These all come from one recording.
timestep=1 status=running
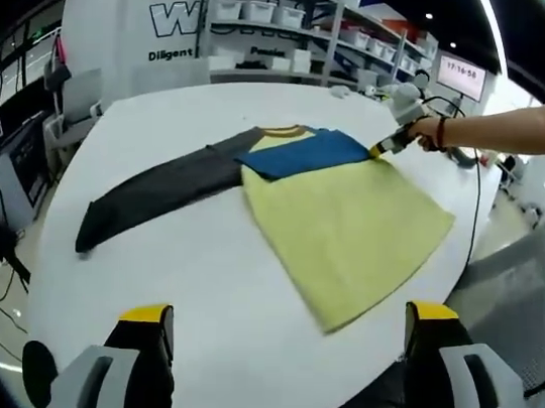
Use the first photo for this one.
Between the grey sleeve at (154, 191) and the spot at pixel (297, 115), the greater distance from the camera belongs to the spot at pixel (297, 115).
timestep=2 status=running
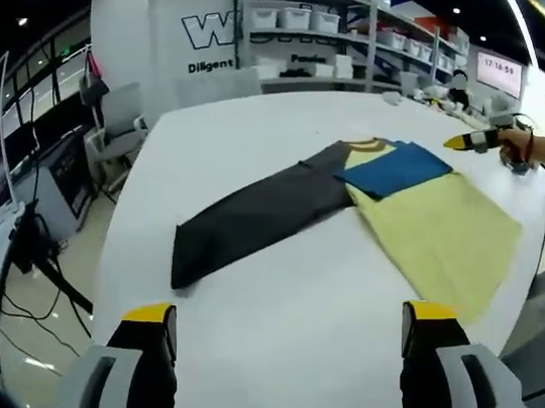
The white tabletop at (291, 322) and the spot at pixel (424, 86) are 400.5 centimeters apart.
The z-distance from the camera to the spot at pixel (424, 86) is 250.3 centimeters.
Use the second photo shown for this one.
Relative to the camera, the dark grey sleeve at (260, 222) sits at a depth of 28.2 centimeters.
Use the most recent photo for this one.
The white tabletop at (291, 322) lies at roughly 18.1 centimeters from the camera.
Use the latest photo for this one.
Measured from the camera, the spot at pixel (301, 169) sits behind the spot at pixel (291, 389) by 24.9 centimeters.
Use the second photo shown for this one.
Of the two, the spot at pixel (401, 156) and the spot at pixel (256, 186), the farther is the spot at pixel (401, 156).
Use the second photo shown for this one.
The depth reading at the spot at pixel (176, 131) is 62.8 centimeters.
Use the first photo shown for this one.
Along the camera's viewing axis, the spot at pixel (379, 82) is 294.2 centimeters out.
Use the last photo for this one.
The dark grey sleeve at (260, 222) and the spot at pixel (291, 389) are 20.3 centimeters apart.
